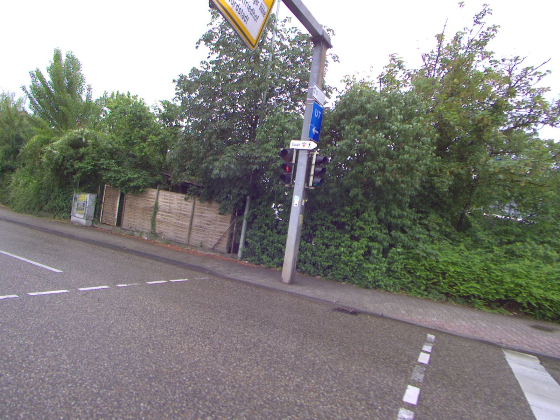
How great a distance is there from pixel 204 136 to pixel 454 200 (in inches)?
329

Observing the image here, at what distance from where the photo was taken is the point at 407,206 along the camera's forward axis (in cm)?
980

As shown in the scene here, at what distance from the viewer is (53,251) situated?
8818 mm

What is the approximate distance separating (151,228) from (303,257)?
685 cm

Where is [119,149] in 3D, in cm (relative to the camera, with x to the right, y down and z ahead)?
(-703, -255, 1510)

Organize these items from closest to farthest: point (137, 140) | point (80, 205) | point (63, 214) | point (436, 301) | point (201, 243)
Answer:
point (436, 301)
point (201, 243)
point (137, 140)
point (80, 205)
point (63, 214)

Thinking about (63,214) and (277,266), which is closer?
(277,266)

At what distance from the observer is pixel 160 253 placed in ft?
35.8

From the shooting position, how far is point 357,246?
9321mm

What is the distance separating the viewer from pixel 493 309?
29.2 feet

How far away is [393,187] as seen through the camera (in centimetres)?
976

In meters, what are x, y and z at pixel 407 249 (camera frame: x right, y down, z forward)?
(3.53, 1.05, 9.59)

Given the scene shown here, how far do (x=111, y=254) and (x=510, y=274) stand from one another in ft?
35.3

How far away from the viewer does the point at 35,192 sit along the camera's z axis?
55.5 ft

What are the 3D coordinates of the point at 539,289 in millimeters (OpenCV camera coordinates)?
(6214, 1848, 8314)

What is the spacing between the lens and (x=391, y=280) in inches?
367

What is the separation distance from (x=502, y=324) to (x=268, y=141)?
718cm

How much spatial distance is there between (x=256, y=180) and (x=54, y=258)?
5746 millimetres

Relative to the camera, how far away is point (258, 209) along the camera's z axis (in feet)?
36.9

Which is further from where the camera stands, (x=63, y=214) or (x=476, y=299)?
(x=63, y=214)

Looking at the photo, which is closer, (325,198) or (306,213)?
(325,198)

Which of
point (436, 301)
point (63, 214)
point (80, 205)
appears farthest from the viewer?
point (63, 214)

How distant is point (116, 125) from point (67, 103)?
15.7 ft
